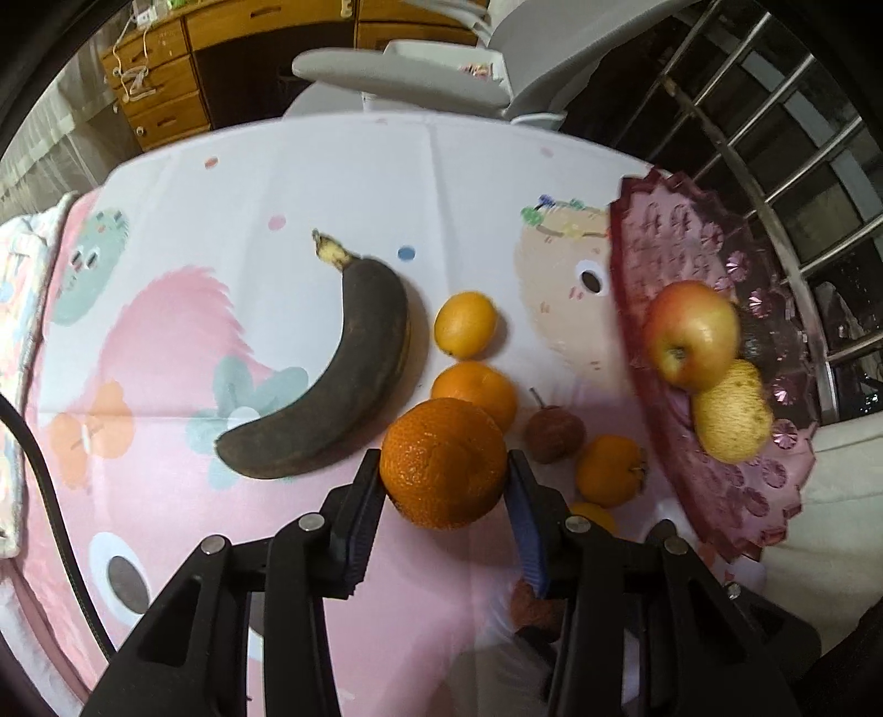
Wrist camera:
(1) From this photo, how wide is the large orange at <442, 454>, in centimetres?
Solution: My estimate is 4.1 centimetres.
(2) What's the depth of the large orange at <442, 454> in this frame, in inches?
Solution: Approximately 4.0 inches.
